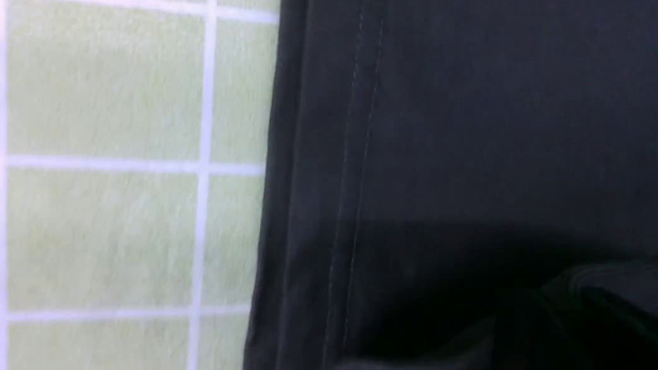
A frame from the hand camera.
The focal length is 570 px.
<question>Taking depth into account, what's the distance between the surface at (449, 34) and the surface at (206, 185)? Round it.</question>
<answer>8 centimetres</answer>
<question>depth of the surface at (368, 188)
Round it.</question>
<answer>16 centimetres</answer>
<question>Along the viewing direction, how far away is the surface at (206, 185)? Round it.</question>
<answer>15 centimetres</answer>
